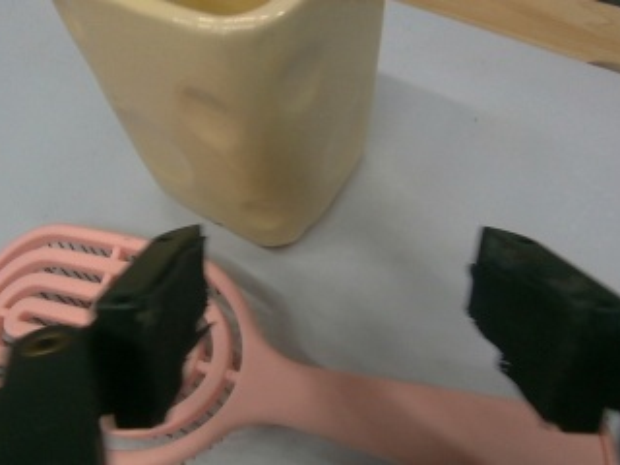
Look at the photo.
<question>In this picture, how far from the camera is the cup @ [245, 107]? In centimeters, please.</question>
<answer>The camera is 11.0 cm from the cup @ [245, 107].</answer>
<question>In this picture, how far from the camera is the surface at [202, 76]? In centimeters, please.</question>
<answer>The camera is 10.4 cm from the surface at [202, 76].</answer>
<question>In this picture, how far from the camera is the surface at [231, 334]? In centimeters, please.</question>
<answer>The camera is 14.3 cm from the surface at [231, 334].</answer>
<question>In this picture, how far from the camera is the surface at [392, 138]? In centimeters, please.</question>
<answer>The camera is 21.8 cm from the surface at [392, 138].</answer>
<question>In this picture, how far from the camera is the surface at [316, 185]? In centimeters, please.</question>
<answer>The camera is 16.2 cm from the surface at [316, 185].</answer>
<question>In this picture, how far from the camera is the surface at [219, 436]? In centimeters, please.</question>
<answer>The camera is 12.9 cm from the surface at [219, 436].</answer>
